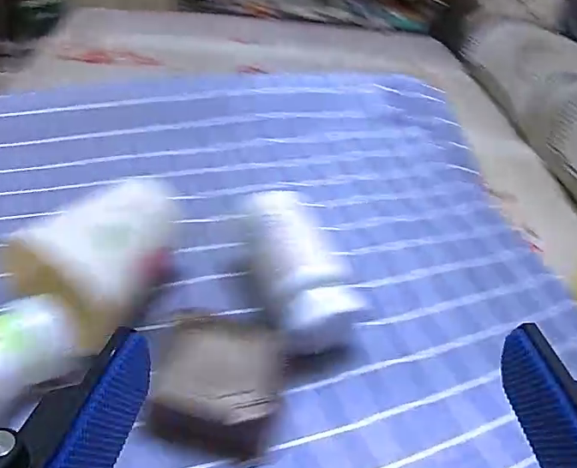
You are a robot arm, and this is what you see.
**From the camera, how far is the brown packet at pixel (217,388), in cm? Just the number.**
21.9

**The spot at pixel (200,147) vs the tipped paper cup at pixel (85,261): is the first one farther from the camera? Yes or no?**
Yes.

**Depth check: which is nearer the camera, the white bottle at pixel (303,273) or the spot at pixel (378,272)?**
white bottle at pixel (303,273)

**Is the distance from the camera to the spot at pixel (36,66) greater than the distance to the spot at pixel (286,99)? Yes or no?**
Yes.

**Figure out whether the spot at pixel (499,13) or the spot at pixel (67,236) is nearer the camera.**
spot at pixel (67,236)

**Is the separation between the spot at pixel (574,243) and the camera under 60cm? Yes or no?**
No.

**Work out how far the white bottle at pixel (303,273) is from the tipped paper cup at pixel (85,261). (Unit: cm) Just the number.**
10.8

